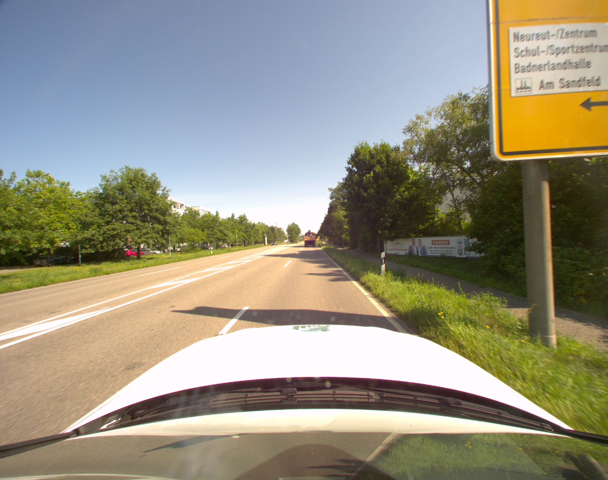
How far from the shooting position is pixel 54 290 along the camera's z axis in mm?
9214

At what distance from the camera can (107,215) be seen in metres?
25.9

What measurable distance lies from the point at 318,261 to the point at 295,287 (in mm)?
8655

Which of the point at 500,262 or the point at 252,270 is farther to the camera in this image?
the point at 252,270

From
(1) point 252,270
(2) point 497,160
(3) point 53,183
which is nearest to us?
(2) point 497,160

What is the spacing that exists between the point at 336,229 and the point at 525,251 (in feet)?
126

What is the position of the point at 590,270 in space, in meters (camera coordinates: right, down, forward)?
(6.23, 0.70, 5.01)

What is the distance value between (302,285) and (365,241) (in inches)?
743

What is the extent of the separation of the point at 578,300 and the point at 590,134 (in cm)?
390

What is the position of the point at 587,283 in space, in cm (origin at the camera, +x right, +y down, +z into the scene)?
(573, 91, 467)

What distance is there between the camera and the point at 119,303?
5856mm

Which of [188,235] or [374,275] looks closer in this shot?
[374,275]

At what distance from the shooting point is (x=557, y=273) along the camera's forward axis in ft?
17.8

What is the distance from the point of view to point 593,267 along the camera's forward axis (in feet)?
15.9

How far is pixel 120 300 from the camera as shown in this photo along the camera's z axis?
618 centimetres

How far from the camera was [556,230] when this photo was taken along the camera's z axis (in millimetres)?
6229

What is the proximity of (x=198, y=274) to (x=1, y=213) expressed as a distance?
1547cm

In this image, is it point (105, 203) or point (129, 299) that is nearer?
point (129, 299)

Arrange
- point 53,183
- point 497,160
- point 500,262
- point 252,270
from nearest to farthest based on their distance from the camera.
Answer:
point 497,160 < point 500,262 < point 252,270 < point 53,183

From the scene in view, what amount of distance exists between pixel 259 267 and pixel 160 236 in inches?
898

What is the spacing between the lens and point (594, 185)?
556cm

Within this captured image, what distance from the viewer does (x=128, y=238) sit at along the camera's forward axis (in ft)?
84.0

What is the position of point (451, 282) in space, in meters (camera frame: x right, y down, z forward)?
(4.90, 1.49, 7.76)
